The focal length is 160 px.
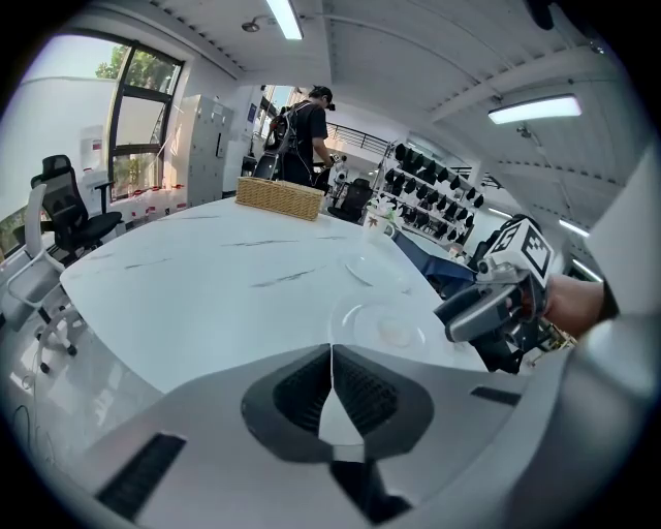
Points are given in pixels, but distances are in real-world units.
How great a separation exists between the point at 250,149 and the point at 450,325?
5207 millimetres

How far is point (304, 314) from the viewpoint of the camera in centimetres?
18.0

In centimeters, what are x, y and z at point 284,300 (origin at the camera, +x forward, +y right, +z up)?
(19.1, -5.7, -4.2)

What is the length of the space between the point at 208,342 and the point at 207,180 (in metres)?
3.269

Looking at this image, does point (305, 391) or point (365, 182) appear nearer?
point (305, 391)

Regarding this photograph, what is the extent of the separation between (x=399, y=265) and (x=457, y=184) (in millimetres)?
2975

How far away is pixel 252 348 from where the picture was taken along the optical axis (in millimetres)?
126

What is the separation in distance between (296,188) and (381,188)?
2.311 m

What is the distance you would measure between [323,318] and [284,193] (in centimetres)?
45.7

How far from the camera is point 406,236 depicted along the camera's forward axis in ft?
4.781

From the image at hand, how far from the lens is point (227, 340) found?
12.3 cm

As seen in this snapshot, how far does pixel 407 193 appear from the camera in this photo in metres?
2.291

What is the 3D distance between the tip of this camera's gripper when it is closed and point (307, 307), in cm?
8.9

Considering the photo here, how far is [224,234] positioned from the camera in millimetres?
288

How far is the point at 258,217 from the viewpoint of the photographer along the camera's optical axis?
1.392 feet

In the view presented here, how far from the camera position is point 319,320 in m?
0.178

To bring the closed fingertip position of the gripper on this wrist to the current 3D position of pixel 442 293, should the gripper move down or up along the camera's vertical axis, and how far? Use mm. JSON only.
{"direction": "down", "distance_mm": 249}

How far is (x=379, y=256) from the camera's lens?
42.1 cm

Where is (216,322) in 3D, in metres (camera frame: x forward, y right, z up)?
(0.133, -0.115, -0.057)

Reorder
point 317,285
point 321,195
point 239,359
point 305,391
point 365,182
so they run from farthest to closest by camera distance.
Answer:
1. point 365,182
2. point 321,195
3. point 317,285
4. point 239,359
5. point 305,391

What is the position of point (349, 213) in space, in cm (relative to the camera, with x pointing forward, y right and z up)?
(295.9, 39.9, 105.9)

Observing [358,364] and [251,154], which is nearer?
[358,364]

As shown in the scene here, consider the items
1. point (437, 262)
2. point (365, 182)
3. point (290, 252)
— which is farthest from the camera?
point (365, 182)

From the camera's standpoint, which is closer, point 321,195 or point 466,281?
point 321,195

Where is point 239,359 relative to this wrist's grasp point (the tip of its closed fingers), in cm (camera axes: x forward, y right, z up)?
(0.3, -8.7, -2.7)

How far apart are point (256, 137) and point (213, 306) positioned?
523.6 centimetres

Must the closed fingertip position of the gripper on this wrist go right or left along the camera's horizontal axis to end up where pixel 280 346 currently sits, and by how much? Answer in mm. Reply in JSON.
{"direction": "left", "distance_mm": 55}
